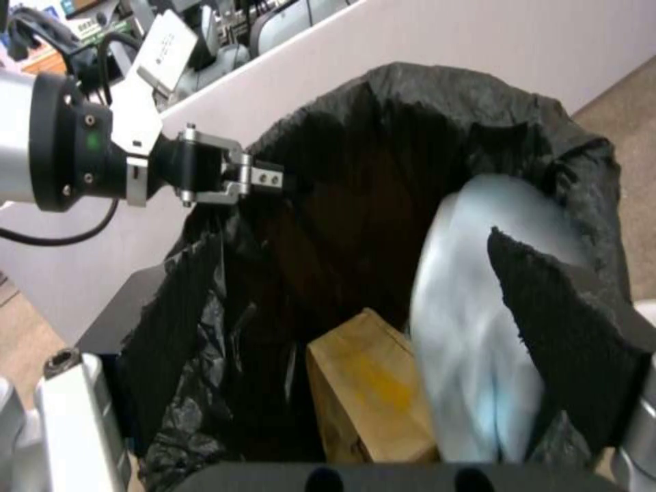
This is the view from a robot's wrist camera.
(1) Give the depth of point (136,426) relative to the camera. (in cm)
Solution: Approximately 7.6 centimeters.
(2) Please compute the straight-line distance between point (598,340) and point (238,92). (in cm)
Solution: Approximately 57.2 centimeters.
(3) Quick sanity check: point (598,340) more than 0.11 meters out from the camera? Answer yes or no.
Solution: No.
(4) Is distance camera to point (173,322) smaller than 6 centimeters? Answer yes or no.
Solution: No.
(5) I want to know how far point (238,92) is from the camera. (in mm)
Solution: Approximately 562 millimeters.
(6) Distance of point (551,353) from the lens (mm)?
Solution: Approximately 93 millimeters.
